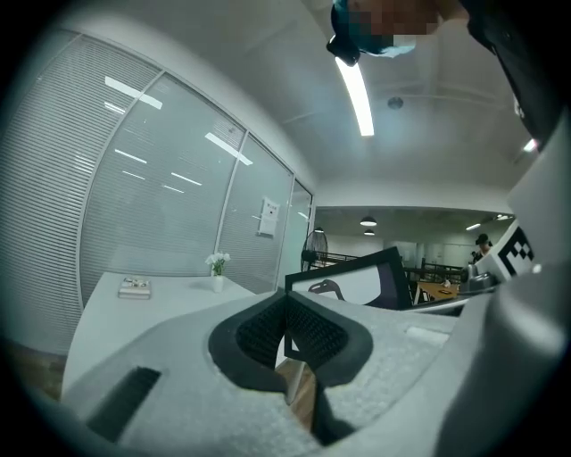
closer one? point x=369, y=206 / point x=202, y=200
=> Point x=202, y=200
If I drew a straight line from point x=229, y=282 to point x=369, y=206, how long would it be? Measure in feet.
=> 9.0 ft
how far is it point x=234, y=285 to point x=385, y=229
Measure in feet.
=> 23.8 ft
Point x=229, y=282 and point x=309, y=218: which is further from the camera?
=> Point x=309, y=218
